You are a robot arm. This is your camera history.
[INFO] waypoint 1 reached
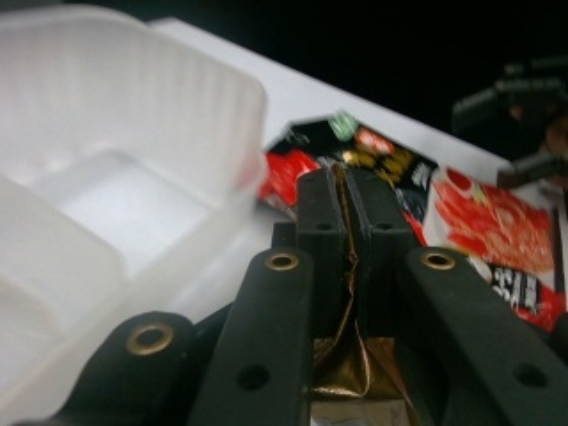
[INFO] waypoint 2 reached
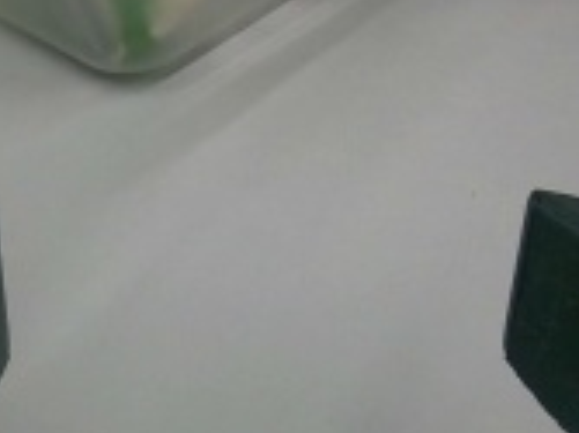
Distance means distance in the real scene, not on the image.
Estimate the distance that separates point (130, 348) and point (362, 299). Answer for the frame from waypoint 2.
~5.6 centimetres.
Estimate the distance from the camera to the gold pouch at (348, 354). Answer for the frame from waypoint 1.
~8.8 centimetres.
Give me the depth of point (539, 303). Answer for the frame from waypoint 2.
~10.1 centimetres.
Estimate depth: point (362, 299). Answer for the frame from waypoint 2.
~18.0 centimetres.
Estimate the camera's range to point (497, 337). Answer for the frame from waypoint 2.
~17.3 centimetres.
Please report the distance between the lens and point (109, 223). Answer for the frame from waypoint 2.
~19.8 centimetres.
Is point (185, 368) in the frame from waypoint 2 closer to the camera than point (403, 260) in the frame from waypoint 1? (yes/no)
No.
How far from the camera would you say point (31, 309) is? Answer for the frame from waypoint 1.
~19.1 centimetres.
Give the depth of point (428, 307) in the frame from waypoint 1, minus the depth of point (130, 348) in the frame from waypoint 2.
-10.5 centimetres.
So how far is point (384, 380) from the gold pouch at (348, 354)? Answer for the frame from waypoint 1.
~1.0 centimetres.
